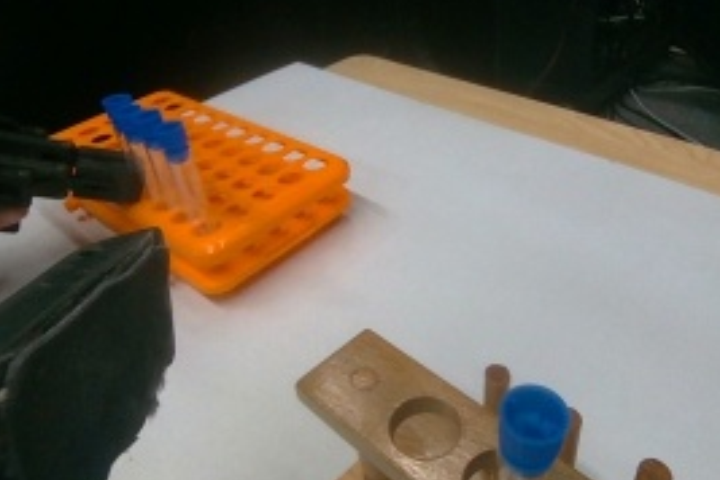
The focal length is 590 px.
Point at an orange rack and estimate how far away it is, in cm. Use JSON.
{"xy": [276, 182], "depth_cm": 38.5}
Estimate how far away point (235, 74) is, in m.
1.447
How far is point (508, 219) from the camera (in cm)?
40.6
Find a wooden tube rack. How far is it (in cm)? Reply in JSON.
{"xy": [419, 427], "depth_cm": 19.1}
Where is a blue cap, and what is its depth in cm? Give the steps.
Location: (532, 408)
Endpoints: (535, 386), (535, 475)
Apparent span = 475 - 386 = 89 px
Actual span: about 2.1 cm
Depth = focal length * actual span / apparent span = 590 * 2.1 / 89 = 13.9 cm
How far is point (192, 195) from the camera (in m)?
0.335
